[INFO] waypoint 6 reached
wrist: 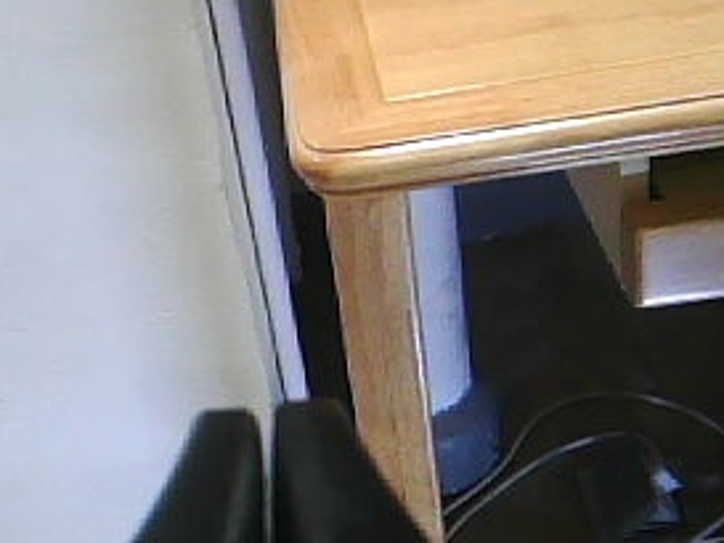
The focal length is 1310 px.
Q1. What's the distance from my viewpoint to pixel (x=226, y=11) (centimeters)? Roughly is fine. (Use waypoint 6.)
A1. 85 cm.

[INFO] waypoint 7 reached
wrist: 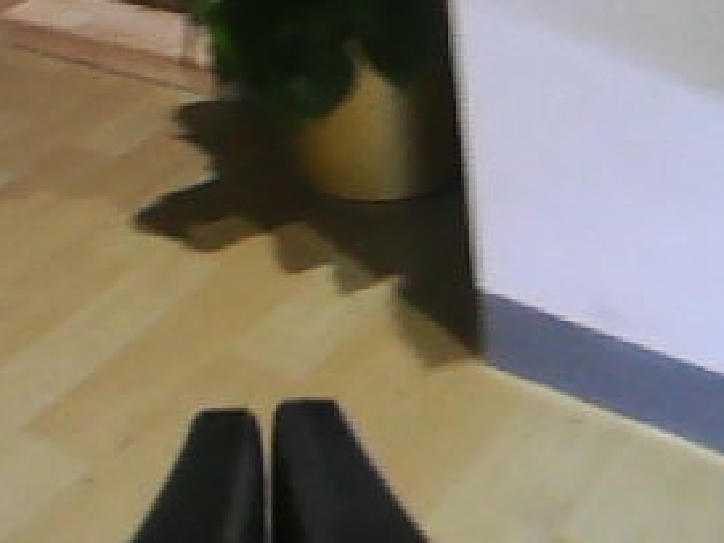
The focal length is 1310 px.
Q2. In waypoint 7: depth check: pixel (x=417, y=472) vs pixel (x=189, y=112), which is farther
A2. Pixel (x=189, y=112), it's more distant.

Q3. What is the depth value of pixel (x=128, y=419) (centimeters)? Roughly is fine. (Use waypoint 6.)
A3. About 100 cm from the camera.

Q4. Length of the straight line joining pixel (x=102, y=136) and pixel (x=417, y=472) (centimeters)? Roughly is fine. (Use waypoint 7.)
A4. 103 cm

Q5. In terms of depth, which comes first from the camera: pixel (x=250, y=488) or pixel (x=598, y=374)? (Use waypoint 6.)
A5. That's pixel (x=250, y=488).

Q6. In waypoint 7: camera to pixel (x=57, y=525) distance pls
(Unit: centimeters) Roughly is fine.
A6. I'd say 148 cm.

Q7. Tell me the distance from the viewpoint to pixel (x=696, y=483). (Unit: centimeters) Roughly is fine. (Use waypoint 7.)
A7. Close to 144 cm.

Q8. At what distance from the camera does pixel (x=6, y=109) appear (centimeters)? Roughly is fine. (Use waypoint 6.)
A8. 85 cm.

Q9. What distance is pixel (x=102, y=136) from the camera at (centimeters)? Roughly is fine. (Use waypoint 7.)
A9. Somewhere near 226 cm.

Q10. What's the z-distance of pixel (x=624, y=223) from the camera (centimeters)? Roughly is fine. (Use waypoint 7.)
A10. Around 137 cm.

